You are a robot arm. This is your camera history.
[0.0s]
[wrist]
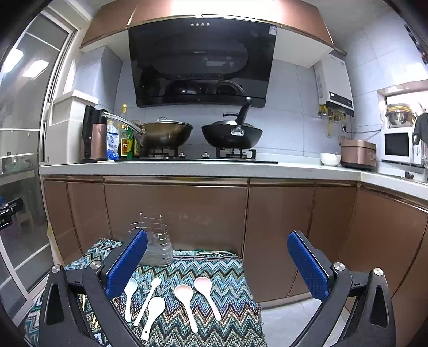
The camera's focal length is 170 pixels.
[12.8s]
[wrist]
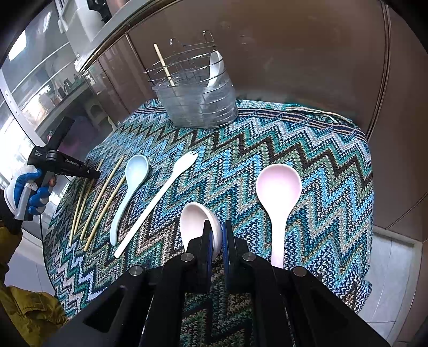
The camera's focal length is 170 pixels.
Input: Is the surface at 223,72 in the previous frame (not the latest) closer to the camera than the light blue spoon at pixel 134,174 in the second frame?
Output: Nope
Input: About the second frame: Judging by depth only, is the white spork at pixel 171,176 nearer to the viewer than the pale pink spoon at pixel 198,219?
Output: Nope
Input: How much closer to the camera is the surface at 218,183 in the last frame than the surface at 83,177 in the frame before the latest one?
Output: 32.7 cm
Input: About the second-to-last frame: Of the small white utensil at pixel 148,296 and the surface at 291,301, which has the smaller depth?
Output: The small white utensil at pixel 148,296
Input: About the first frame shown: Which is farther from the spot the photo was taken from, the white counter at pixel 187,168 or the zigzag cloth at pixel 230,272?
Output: The white counter
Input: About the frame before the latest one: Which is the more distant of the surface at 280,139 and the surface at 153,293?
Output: The surface at 280,139
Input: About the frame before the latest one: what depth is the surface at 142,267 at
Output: Roughly 45.8 cm
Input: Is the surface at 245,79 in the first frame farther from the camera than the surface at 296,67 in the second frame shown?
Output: Yep
